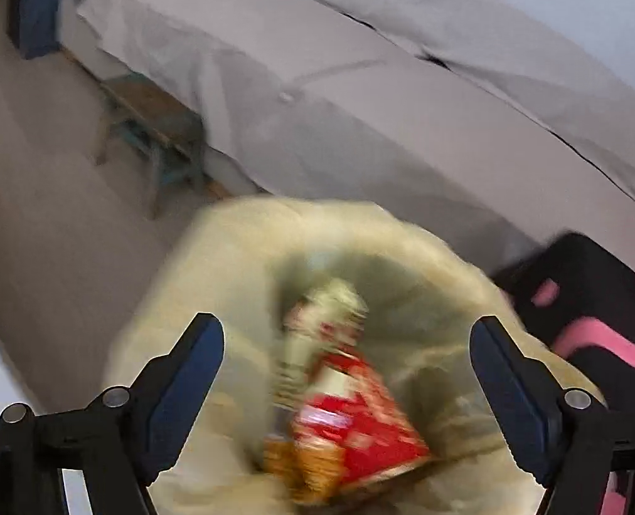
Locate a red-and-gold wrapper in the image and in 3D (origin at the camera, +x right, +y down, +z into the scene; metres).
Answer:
[363,430], at (0.023, 0.094, 0.192)

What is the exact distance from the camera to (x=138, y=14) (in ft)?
2.568

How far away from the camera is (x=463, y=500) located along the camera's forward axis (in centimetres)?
15.6

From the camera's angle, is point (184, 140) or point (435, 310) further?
point (184, 140)

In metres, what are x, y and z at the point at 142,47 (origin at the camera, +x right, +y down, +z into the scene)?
(-0.471, -0.531, 0.822)

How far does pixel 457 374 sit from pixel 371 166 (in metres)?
0.461

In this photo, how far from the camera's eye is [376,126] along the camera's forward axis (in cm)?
60.3

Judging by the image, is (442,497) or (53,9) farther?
(53,9)

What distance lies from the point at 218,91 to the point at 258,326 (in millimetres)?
697

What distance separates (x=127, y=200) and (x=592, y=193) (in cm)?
112.4

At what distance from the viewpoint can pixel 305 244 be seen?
22.9 centimetres

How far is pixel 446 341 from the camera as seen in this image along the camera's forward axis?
0.807 ft

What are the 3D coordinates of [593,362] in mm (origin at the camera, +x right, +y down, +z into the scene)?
(223, 94, 250)

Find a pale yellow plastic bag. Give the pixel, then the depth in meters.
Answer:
(219, 267), 0.179 meters

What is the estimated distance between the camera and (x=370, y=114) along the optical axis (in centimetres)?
62.6

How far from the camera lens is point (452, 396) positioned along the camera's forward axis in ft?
0.740

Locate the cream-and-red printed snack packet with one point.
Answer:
(336, 314)

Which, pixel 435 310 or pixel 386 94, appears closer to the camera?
pixel 435 310

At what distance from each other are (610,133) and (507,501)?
109.4 cm

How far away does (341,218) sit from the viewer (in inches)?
9.57
